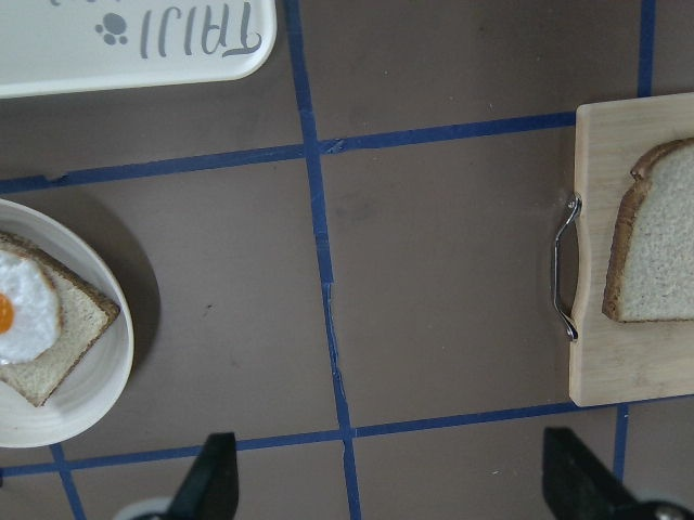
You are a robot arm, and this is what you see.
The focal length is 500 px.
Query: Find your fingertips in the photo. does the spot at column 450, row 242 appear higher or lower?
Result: higher
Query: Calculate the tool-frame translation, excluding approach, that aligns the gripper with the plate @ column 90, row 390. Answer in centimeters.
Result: 21.9 to the left; 7.3 down
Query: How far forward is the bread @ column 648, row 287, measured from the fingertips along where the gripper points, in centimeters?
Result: 21.2
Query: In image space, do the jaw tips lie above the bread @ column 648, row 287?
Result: no
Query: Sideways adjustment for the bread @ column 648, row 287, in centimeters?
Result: 20.7 to the right
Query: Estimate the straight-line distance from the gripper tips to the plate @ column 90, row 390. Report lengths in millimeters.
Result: 328
